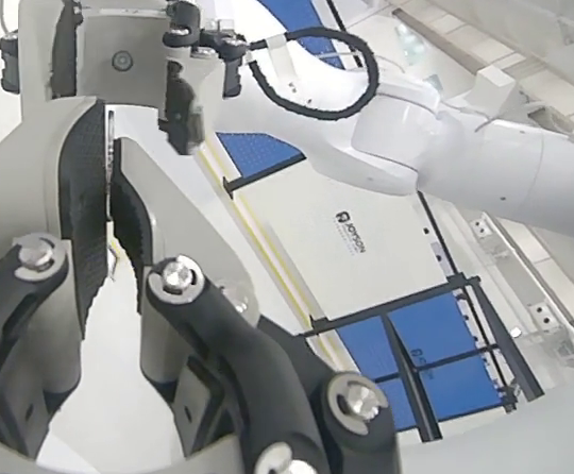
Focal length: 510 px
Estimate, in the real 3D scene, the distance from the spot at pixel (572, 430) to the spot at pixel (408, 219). Looks like 398 centimeters.
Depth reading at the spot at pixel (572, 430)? The camera is 42 centimeters from the spot at pixel (572, 430).
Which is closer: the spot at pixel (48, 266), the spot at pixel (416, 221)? The closer one is the spot at pixel (48, 266).
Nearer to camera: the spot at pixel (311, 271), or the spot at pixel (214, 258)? The spot at pixel (214, 258).
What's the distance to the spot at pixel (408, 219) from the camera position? About 433 centimeters.
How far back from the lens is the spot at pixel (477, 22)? 748 centimeters from the camera.
